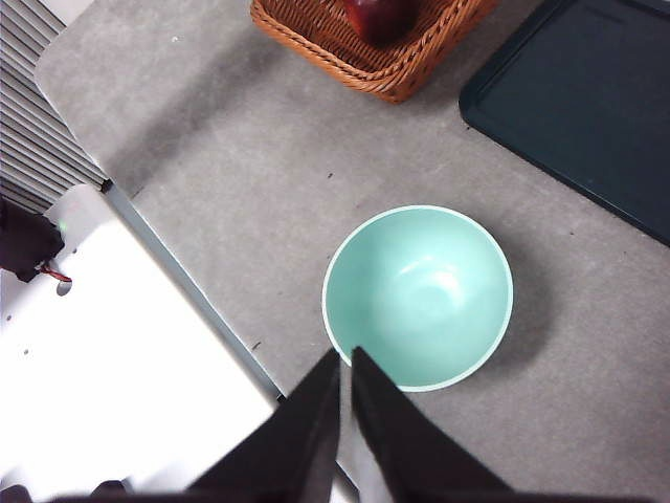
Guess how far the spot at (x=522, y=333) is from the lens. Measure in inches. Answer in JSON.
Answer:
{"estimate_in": 13}
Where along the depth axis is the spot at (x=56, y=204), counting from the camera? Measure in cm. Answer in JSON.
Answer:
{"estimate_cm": 53}
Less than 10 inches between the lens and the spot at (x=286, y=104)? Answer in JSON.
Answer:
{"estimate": false}
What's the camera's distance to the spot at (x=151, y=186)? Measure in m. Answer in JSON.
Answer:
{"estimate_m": 0.48}
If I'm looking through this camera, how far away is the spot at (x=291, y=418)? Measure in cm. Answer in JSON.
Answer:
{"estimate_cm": 9}
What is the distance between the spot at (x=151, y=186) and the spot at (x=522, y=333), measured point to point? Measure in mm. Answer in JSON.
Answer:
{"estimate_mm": 377}
